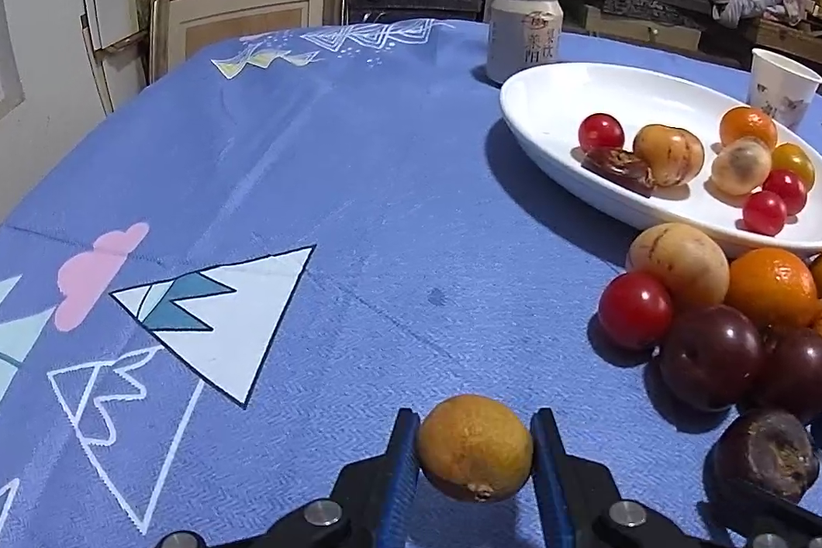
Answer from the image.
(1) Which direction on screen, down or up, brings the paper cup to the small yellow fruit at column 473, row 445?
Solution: down
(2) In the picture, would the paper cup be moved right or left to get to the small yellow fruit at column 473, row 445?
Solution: left
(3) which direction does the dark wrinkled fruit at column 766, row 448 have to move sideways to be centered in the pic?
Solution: left
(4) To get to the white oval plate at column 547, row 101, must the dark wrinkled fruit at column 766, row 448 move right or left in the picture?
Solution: left
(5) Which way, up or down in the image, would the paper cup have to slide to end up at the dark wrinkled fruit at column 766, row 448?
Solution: down
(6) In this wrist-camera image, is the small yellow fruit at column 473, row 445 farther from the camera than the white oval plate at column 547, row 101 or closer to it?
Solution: closer
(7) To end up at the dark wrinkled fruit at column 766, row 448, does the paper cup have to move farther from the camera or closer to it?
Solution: closer
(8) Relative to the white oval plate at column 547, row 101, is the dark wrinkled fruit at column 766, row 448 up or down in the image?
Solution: down
